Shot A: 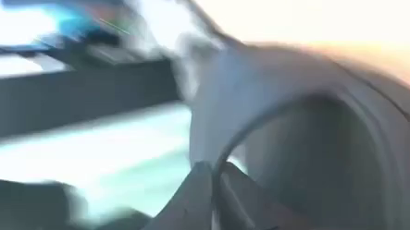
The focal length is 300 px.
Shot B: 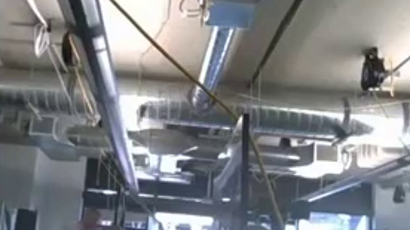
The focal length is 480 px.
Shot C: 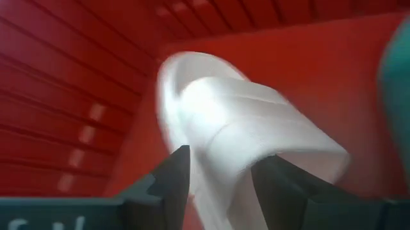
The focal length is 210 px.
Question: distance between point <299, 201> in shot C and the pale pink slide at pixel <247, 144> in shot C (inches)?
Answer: The 3D distance between point <299, 201> in shot C and the pale pink slide at pixel <247, 144> in shot C comes to 1.6 inches.

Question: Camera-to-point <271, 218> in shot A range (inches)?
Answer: The depth at point <271, 218> in shot A is 2.6 inches.

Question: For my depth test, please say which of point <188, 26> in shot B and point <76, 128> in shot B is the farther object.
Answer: As for point <188, 26> in shot B and point <76, 128> in shot B, the farther away is point <76, 128> in shot B.

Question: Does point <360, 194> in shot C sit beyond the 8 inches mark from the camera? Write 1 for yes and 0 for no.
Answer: 0

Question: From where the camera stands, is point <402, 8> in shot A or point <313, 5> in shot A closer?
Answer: For point <402, 8> in shot A versus point <313, 5> in shot A, closer to the camera is point <402, 8> in shot A.

